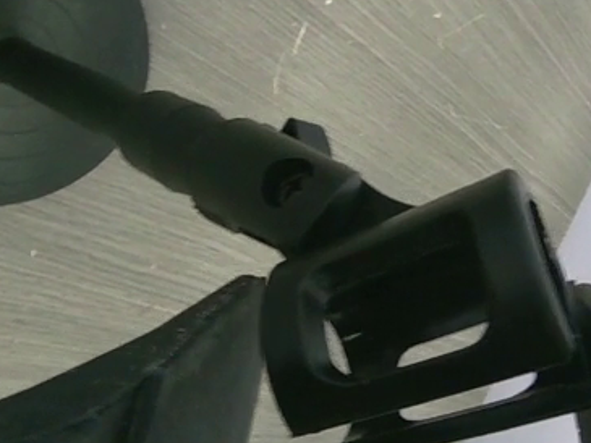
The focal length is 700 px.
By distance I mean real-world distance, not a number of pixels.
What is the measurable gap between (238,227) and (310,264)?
0.04 meters

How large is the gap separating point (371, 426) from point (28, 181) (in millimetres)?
211

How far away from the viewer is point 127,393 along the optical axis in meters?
0.09

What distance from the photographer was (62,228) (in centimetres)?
31.3

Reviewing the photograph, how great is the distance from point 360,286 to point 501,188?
2.8 cm

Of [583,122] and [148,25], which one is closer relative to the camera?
[148,25]

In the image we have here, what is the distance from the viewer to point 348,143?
1.319 feet

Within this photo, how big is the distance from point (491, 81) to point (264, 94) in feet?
0.62

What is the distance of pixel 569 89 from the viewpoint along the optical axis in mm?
537

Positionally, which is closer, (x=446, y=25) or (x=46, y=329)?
(x=46, y=329)

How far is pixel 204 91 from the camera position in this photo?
0.33 metres

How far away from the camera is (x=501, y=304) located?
0.315 feet

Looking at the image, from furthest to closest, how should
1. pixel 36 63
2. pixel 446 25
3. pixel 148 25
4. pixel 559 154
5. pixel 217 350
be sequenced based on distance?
pixel 559 154 → pixel 446 25 → pixel 148 25 → pixel 36 63 → pixel 217 350

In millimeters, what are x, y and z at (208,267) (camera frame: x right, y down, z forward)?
(-42, 23, 368)

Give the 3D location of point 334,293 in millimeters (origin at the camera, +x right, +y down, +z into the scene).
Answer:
(7, 12, 114)

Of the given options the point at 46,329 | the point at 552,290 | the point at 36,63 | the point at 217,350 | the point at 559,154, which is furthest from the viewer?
the point at 559,154

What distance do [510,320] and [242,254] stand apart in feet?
0.95

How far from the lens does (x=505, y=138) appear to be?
50.2 cm

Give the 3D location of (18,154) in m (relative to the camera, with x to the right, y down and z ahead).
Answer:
(-0.098, -0.024, 0.274)

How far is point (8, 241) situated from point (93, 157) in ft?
0.15

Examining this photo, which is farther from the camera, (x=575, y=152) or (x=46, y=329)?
(x=575, y=152)

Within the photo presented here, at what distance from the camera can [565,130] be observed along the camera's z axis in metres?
0.56

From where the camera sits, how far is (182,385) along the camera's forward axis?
10.4 cm
